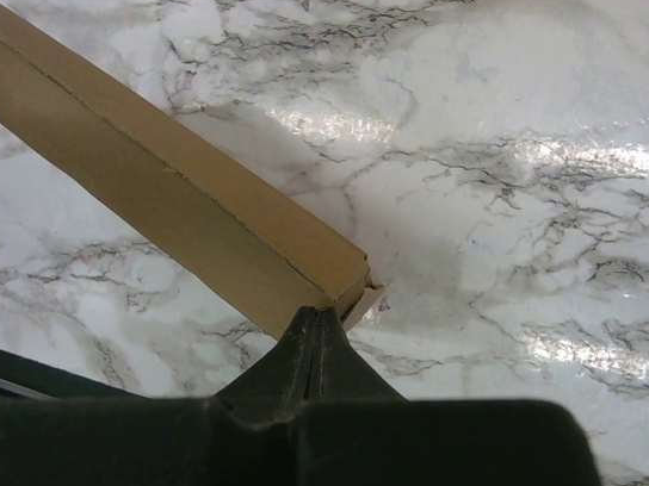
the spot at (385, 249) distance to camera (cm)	28
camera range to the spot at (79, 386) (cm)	36
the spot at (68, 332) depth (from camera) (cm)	35
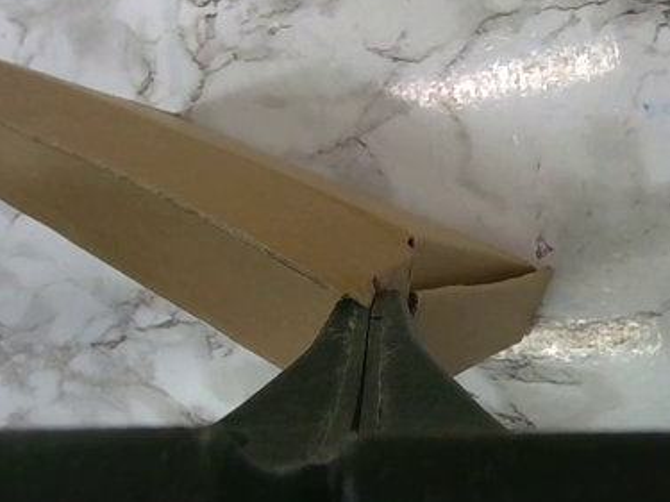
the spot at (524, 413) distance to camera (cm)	28
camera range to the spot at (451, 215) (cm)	28
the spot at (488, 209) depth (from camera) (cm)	27
